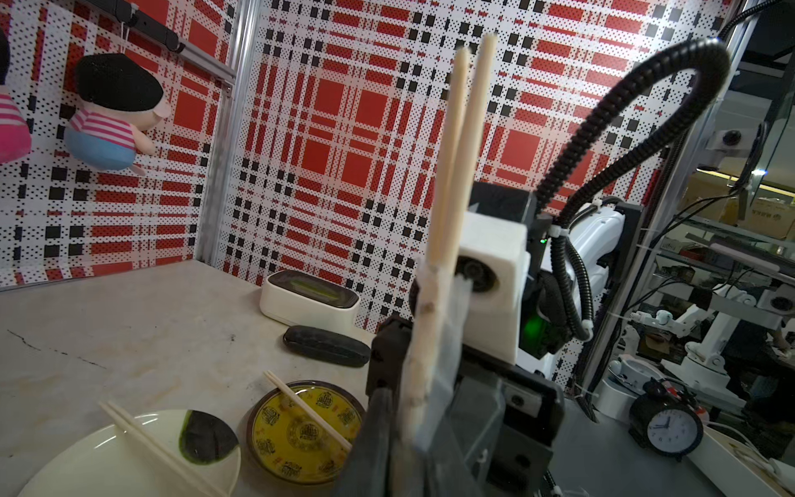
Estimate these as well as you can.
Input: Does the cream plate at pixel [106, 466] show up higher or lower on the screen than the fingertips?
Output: Lower.
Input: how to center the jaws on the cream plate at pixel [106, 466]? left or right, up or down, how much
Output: Left: 0.269 meters, down: 0.195 meters.
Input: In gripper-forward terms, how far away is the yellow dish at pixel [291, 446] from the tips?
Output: 0.131 meters.
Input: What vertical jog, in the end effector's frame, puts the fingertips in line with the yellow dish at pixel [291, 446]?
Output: Down: 0.258 meters.
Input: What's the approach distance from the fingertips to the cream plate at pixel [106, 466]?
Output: 0.080 meters.
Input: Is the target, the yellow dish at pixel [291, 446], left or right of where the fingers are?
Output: Left.
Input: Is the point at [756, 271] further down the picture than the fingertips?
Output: No.
